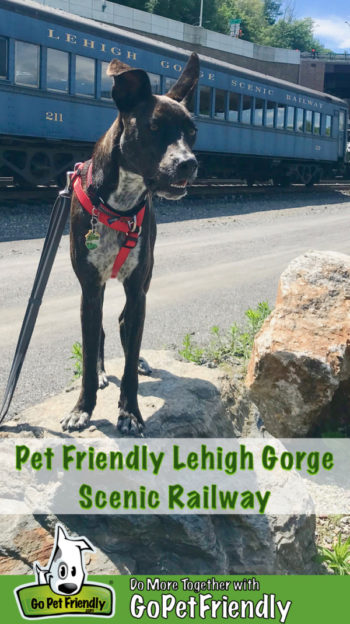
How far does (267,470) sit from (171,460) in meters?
0.58

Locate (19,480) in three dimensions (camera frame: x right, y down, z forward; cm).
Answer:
(-71, 77, 301)

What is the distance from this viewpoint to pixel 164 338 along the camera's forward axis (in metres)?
6.62

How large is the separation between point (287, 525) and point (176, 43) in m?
47.9

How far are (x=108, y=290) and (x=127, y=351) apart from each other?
17.9 feet

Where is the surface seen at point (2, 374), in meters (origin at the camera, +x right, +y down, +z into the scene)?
(-1.41, 0.51, 5.39)

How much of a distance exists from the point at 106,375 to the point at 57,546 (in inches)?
68.7

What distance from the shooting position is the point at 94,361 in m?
3.07

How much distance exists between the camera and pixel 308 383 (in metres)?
4.29

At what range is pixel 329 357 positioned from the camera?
4234mm

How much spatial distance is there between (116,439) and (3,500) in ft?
1.88

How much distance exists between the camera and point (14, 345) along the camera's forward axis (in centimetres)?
613

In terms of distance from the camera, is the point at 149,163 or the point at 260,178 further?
the point at 260,178

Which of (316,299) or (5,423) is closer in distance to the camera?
(5,423)

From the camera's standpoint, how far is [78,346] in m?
5.70

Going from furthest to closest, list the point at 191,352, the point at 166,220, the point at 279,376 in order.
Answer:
1. the point at 166,220
2. the point at 191,352
3. the point at 279,376

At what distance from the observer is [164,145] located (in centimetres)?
254

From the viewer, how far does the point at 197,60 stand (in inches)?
107

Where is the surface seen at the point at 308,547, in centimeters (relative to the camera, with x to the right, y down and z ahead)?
(68, 121, 339)

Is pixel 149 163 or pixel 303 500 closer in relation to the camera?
pixel 149 163

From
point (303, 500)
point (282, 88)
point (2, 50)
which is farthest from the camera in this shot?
point (282, 88)

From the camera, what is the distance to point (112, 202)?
2846mm

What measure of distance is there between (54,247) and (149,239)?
0.45 metres
